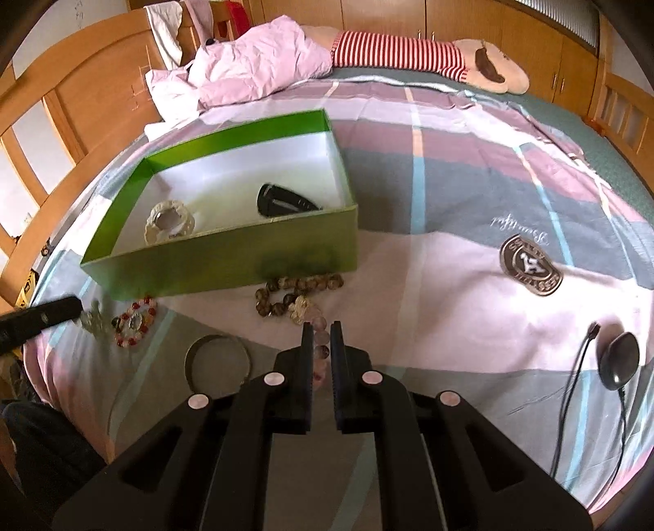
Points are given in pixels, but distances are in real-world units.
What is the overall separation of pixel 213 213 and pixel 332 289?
18.2cm

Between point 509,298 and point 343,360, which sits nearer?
point 343,360

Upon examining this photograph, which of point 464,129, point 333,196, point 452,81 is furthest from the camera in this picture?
point 452,81

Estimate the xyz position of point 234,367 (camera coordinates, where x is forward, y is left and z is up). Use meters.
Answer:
(0.177, 0.069, -0.078)

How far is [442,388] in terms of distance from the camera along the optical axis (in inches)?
5.94

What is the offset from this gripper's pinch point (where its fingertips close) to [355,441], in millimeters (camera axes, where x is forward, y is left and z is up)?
(9, -20, -81)

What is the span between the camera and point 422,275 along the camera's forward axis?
0.678ft

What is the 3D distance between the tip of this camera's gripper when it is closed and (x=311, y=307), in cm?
6.3

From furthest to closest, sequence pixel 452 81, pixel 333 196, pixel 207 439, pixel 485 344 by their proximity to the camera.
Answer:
pixel 452 81 > pixel 333 196 > pixel 485 344 > pixel 207 439

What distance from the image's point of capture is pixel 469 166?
29.5cm

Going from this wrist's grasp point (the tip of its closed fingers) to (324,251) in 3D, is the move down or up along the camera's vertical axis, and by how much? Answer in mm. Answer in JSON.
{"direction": "up", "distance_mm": 48}

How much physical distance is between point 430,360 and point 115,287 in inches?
11.86

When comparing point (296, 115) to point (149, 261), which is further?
point (296, 115)

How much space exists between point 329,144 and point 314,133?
0.120ft

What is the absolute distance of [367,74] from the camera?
0.65m

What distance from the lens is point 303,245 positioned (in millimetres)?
182

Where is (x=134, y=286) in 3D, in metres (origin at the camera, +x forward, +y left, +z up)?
(0.200, 0.189, -0.020)

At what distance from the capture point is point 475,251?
21.4 cm

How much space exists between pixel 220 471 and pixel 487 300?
218 mm

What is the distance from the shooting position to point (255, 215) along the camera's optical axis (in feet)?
0.89

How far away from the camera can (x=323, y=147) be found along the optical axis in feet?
1.04

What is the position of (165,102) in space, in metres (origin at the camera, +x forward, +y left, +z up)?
(0.462, 0.418, 0.436)

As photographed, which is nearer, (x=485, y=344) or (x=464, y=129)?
(x=485, y=344)

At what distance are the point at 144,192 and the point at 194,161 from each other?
8.8 centimetres

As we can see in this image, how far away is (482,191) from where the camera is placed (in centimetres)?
26.2

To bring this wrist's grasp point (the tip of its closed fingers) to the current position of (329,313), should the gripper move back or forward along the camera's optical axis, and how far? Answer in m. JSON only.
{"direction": "forward", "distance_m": 0.066}
